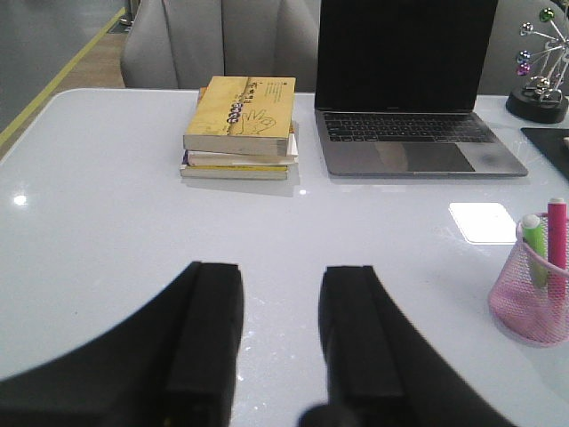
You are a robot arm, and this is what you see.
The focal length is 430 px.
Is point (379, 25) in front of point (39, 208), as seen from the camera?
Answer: no
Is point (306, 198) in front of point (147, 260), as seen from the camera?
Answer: no
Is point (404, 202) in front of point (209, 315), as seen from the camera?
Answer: no
